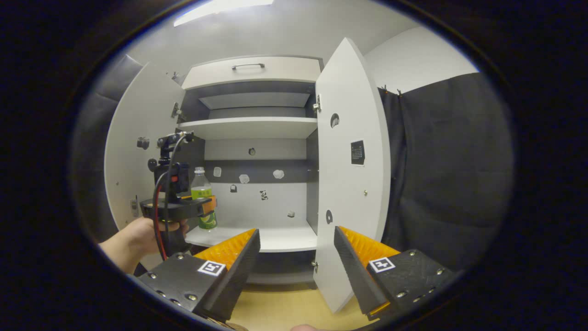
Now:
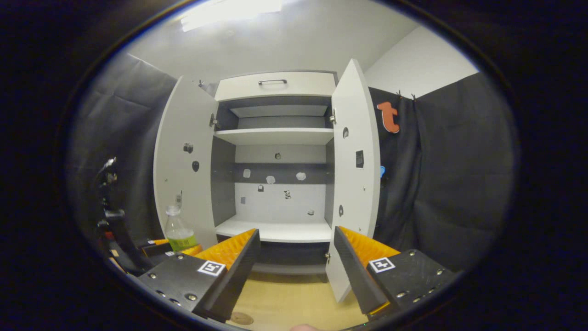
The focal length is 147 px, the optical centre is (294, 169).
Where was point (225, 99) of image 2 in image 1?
[193, 87]
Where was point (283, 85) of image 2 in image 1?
[260, 70]
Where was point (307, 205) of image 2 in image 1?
[286, 207]
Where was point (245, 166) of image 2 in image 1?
[215, 163]
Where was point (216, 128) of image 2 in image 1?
[179, 120]
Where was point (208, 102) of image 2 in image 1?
[173, 91]
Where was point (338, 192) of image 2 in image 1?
[324, 192]
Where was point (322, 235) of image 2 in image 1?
[306, 239]
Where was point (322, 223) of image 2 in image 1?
[304, 226]
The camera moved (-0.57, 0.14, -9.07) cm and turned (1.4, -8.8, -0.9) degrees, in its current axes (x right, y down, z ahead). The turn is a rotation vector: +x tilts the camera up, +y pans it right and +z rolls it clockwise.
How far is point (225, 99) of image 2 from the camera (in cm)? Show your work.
Same point in image 1: (193, 87)
Lens distortion: too large to triangulate
Depth by eye ≈ 49.9 cm
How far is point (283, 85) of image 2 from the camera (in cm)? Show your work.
Same point in image 1: (260, 70)
Lens distortion: too large to triangulate
Depth by eye ≈ 50.3 cm
